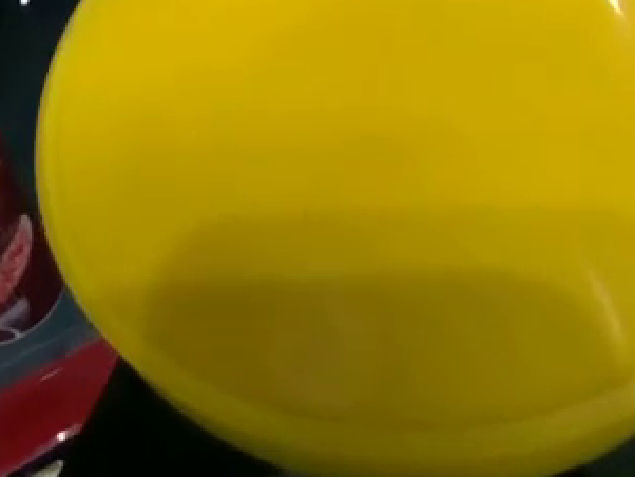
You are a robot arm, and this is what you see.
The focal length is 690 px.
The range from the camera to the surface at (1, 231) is 28.4 centimeters.
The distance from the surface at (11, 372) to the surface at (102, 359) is 4.1 centimeters.
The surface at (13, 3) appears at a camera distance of 50.2 centimeters.
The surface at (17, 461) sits 32.2 centimeters from the camera.
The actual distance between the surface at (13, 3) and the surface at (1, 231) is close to 29.5 centimeters.
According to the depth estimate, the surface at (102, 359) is 33.3 centimeters from the camera.
